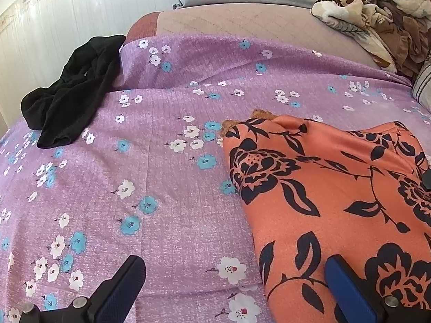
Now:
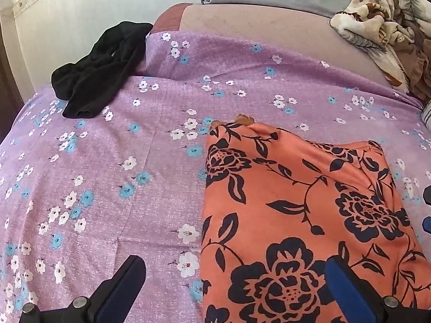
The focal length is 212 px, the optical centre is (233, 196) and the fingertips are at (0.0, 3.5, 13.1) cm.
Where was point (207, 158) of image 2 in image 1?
[233, 166]
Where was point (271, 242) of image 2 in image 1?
[367, 257]
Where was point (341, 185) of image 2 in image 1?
[392, 173]
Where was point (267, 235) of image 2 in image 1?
[359, 250]
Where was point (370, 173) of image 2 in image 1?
[408, 158]
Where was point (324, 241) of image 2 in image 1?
[414, 239]
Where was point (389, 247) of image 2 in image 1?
out of view
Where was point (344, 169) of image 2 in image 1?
[385, 156]
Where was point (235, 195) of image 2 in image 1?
[300, 207]
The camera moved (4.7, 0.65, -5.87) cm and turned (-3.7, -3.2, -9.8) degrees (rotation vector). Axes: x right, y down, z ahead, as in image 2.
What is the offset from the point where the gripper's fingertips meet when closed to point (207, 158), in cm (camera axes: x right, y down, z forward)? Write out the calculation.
Match in image 1: (233, 166)
Lens distortion: small
With the camera's turn undone = (233, 166) rotated by (3.7, 3.2, 9.8) degrees = (251, 153)
Parallax in x = 251 - 207 = 44 px
Pixels from centre = 251 - 233 = 18 px
Depth = (focal length * move right - pixels from centre * move ahead) / parallax = (212 * 4.7 - 18 * (-5.87)) / 44 = (996.4 - (-105.66)) / 44 = 1102.06 / 44 = 25.0 cm
Right of the camera = (x - centre x) * depth / focal length = (207 - 233) * 25.0 / 212 = -3.1 cm
Down from the camera = (y - centre y) * depth / focal length = (158 - 196) * 25.0 / 212 = -4.5 cm
Offset = (right, down, depth) - fingertips = (-3.1, -4.5, 25.0) - (0.0, 3.5, 13.1) = (-3.1, -8.0, 11.9) cm
Would the fingertips close on that exact spot? no
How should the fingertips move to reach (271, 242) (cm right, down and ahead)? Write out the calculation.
Match in image 1: (367, 257)
Lens distortion: too large to triangulate
Depth by eye ≈ 15.6 cm
Right of the camera ≈ 2.9 cm
Down from the camera ≈ 3.5 cm
Offset = (right, down, depth) - fingertips = (2.9, 3.5, 15.6) - (0.0, 3.5, 13.1) = (2.9, 0.0, 2.5) cm
Would the fingertips close on that exact spot? no
